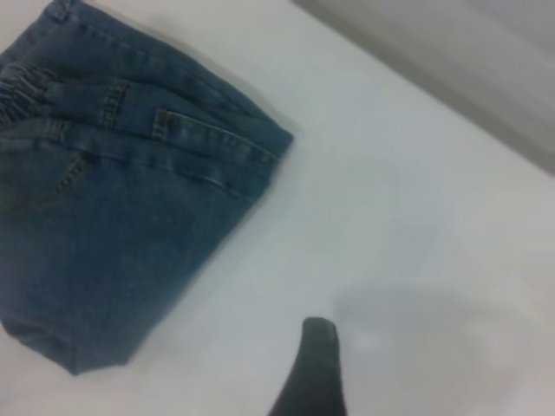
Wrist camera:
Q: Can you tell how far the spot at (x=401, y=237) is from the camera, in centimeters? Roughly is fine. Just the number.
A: 46
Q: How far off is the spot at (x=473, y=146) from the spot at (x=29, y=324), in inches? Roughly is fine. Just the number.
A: 17
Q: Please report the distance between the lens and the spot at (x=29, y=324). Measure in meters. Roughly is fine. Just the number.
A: 0.45
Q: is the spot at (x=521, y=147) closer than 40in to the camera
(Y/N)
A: Y
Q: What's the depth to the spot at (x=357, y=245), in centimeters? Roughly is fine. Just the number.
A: 45
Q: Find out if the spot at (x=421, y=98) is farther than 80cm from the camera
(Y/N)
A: N
